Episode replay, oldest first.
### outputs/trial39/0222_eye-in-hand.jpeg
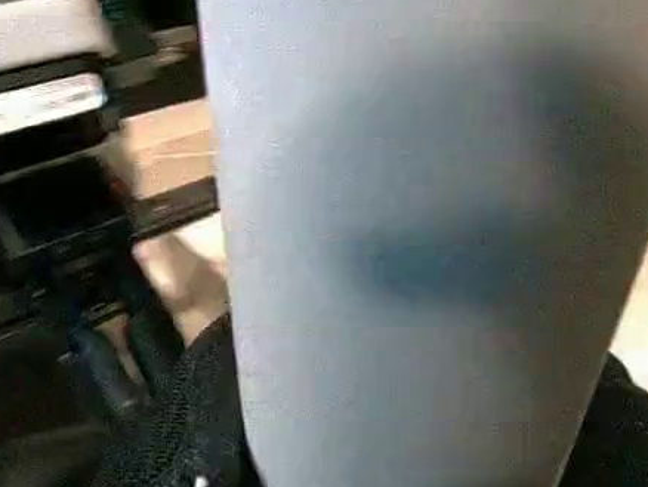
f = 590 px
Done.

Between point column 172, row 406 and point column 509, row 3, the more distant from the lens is point column 172, row 406.
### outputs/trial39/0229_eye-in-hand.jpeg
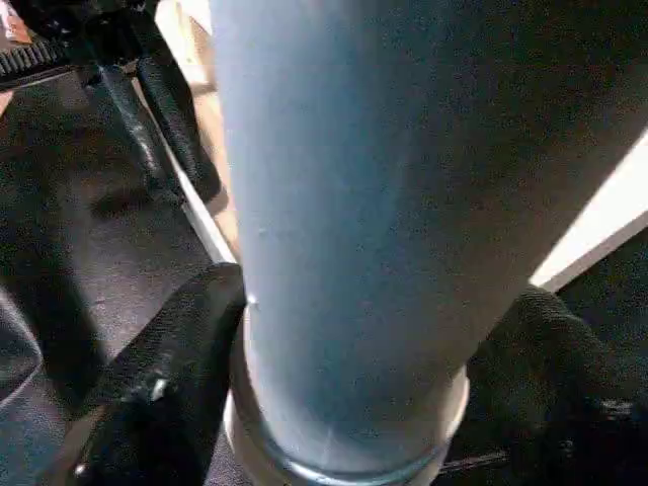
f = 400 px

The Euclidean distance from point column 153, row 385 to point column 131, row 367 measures 0.6 centimeters.
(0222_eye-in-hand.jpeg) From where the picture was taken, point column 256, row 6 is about 4.6 centimeters away.
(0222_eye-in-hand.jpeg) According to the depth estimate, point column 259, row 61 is 4.8 centimeters from the camera.
